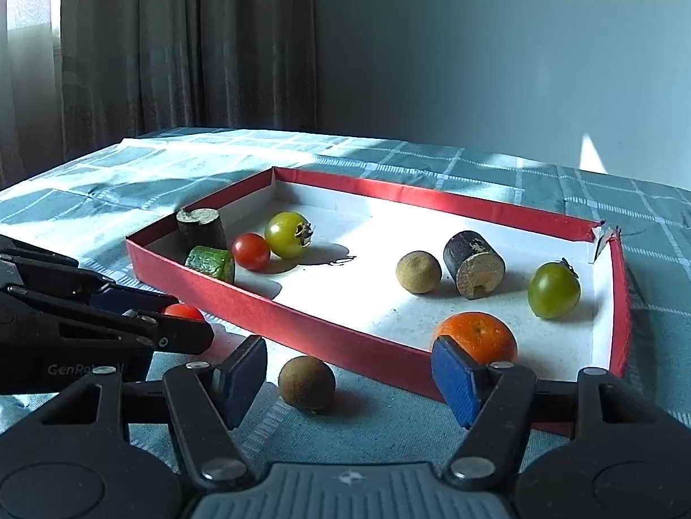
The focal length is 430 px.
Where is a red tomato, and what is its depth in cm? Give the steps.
Location: (250, 251)
Opposite edges: (232, 245), (270, 258)
Span in the image = sqrt((270 - 232)^2 + (258 - 245)^2) = 40 px
Actual span ≈ 2.9 cm
Depth = focal length * actual span / span in the image = 430 * 2.9 / 40 = 31.2 cm
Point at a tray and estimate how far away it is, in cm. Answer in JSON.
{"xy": [331, 327], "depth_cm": 19.9}
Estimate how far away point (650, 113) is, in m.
0.792
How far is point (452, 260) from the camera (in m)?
0.273
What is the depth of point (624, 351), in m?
0.169
